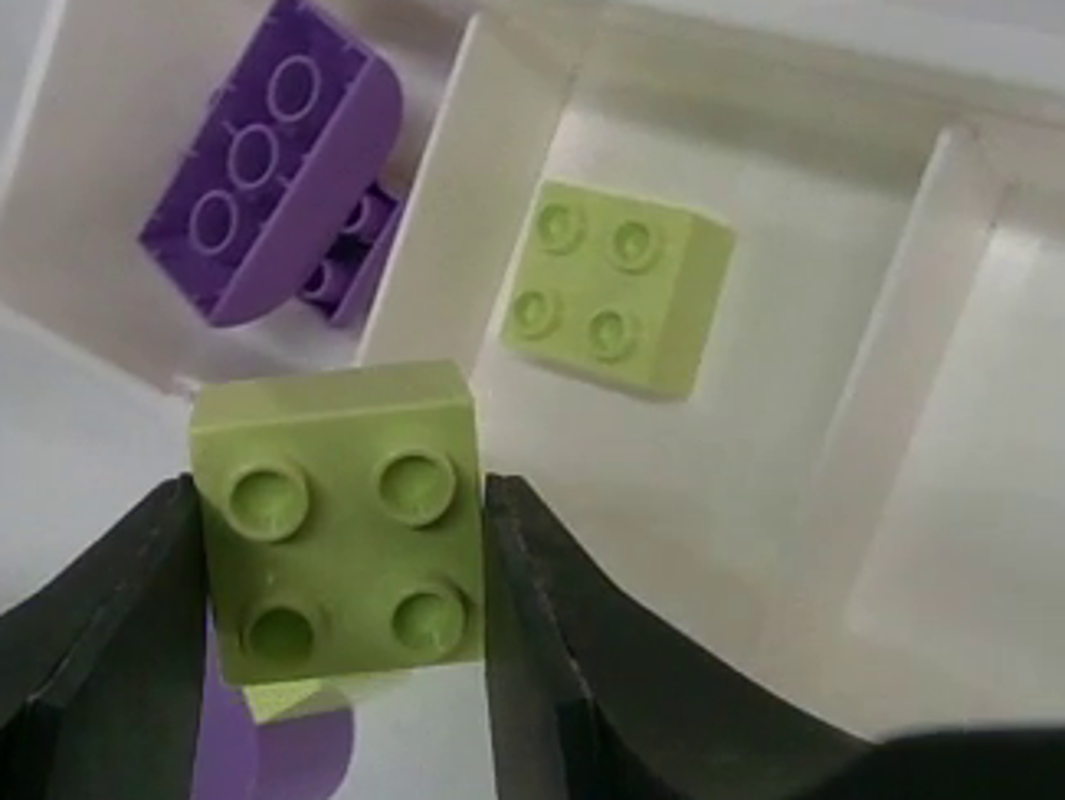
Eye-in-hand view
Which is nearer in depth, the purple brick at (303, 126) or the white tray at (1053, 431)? The white tray.
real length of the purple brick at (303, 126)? Around 6.3 centimeters.
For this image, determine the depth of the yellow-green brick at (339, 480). Around 14.4 centimeters.
